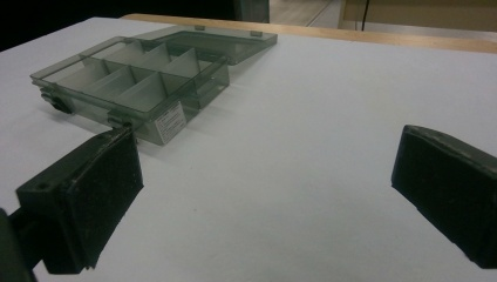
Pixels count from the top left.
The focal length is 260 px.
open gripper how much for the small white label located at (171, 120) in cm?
3.2cm
